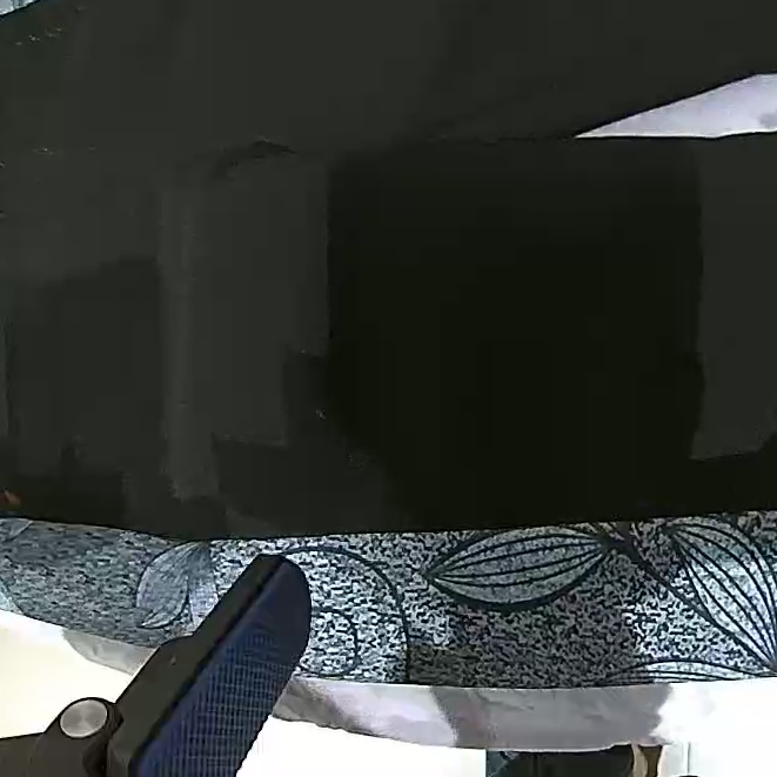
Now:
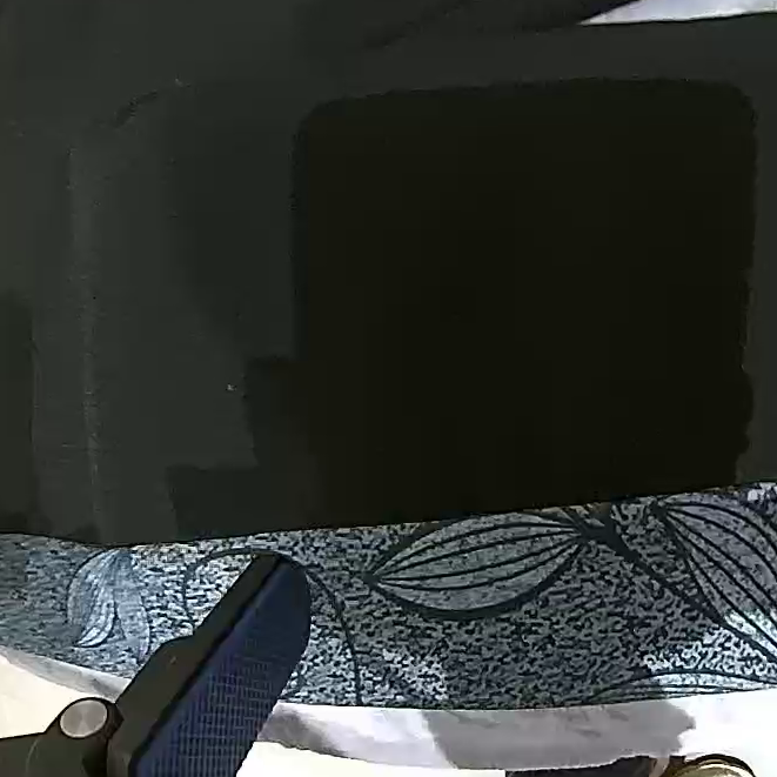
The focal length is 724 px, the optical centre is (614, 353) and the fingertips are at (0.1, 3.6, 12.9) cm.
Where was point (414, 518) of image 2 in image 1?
[469, 527]
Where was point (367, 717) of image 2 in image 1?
[405, 696]
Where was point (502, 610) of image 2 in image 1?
[538, 604]
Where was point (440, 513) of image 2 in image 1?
[490, 524]
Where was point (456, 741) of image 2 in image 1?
[476, 721]
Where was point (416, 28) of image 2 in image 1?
[476, 112]
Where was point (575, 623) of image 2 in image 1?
[595, 617]
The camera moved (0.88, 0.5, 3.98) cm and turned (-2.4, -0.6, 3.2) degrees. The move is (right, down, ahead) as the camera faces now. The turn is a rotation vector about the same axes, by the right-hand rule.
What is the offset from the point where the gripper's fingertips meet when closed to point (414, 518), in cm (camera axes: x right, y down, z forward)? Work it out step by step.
In image 1: (469, 527)
Lens distortion: small
Corrected for the turn = (469, 527) rotated by (2.4, 0.6, -3.2) degrees = (487, 502)
Disparity in x = 487 - 414 = 73 px
Pixels from centre = 487 - 614 = -127 px
Depth = (focal length × move right - pixels from centre × move ahead) / disparity = (724 × 0.88 - (-127) × 3.98) / 73 = (637.12 - (-505.46)) / 73 = 1142.58 / 73 = 15.7 cm
Right of the camera ≈ -4.5 cm
Down from the camera ≈ 3.7 cm
From the fingertips = (right, down, depth) - fingertips = (-4.5, 3.7, 15.7) - (0.1, 3.6, 12.9) = (-4.6, 0.1, 2.8) cm
Would closing now pinch that exact spot? no
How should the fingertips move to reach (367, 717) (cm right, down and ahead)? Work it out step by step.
In image 1: (405, 696)
Lens distortion: too large to triangulate
Estimated depth ≈ 15.8 cm
Right of the camera ≈ -6.2 cm
Down from the camera ≈ 9.2 cm
From the fingertips = (right, down, depth) - fingertips = (-6.2, 9.2, 15.8) - (0.1, 3.6, 12.9) = (-6.3, 5.6, 2.9) cm
Would closing now pinch that exact spot? no
